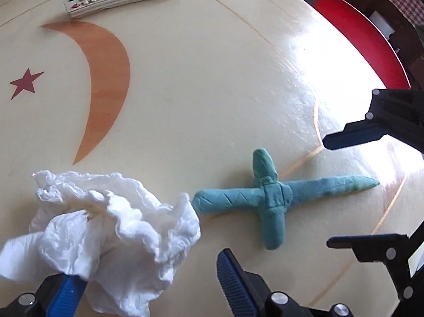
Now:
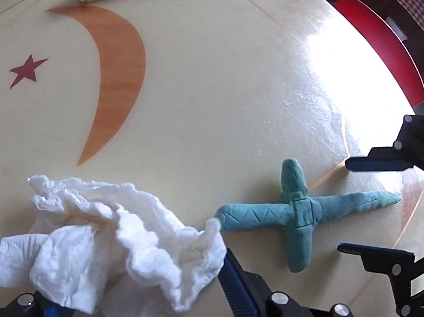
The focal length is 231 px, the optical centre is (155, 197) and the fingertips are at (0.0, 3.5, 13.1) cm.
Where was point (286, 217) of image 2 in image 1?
[257, 199]
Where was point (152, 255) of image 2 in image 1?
[136, 224]
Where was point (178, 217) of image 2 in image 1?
[157, 197]
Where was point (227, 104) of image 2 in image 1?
[203, 104]
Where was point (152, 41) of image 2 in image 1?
[136, 52]
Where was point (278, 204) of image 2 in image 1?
[249, 188]
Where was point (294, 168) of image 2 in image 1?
[263, 156]
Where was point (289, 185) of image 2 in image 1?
[259, 172]
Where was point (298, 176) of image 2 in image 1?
[267, 163]
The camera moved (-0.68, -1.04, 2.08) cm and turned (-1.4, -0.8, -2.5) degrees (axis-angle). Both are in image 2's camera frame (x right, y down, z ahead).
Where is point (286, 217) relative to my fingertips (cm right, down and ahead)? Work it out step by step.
In image 1: (257, 199)
Lens distortion: too large to triangulate
Estimated depth ≈ 11.2 cm
Right of the camera ≈ 7.2 cm
Down from the camera ≈ 1.1 cm
Offset = (right, down, depth) − fingertips = (7.2, 1.1, 11.2) − (0.0, 3.5, 13.1) = (7.2, -2.4, -1.9) cm
Between the fingers? no
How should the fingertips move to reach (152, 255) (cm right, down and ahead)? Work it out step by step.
In image 1: (136, 224)
Lens distortion: small
Corrected for the turn = (136, 224) rotated by (1.4, 0.8, 2.5) degrees = (138, 217)
Disparity in y = 217 − 255 = -38 px
Pixels from centre = 217 − 197 = 20 px
Depth = (focal length × move down − pixels from centre × move ahead) / disparity = (231 × (-1.04) − 20 × 2.08) / (-38) = (-240.24 − 41.6) / (-38) = -281.84 / (-38) = 7.4 cm
Right of the camera = (x − centre x) × depth / focal length = (152 − 155) × 7.4 / 231 = -0.1 cm
Down from the camera = (y − centre y) × depth / focal length = (255 − 197) × 7.4 / 231 = 1.9 cm
Offset = (right, down, depth) − fingertips = (-0.1, 1.9, 7.4) − (0.0, 3.5, 13.1) = (-0.1, -1.6, -5.7) cm
Between the fingers? no
